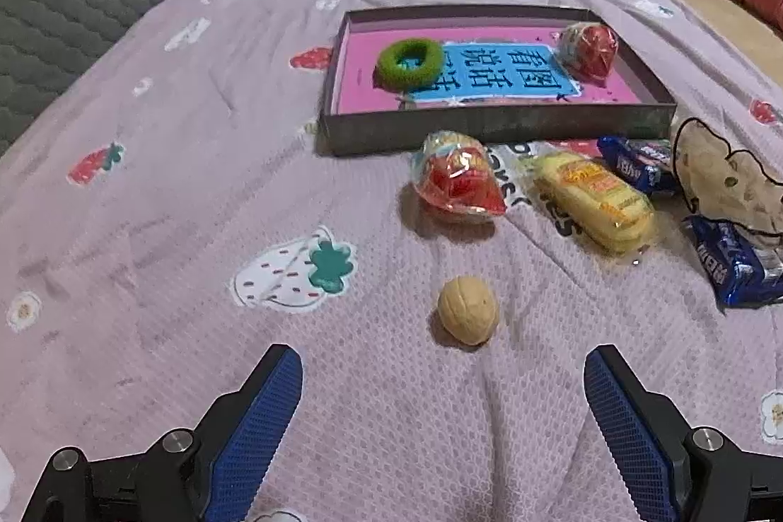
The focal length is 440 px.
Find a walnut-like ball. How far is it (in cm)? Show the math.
Position in the image: (468, 312)
Edge pixels: (467, 276), (467, 346)
Size in pixels = 346 − 276 = 70 px
True size ≈ 3.6 cm
Depth = focal length × true size / size in pixels = 440 × 3.6 / 70 = 22.6 cm
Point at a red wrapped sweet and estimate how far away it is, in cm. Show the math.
Position in the image: (457, 182)
Edge pixels: (417, 193), (491, 167)
Size in pixels = √((491 − 417)² + (193 − 167)²) = 78 px
True size ≈ 4.6 cm
Depth = focal length × true size / size in pixels = 440 × 4.6 / 78 = 25.9 cm
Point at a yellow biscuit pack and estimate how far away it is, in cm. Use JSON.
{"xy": [595, 200], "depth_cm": 25.0}
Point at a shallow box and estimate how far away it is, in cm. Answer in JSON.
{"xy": [497, 128], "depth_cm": 33.9}
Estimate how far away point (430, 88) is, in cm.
39.3
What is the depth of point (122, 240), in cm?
24.9
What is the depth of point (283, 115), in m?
0.357
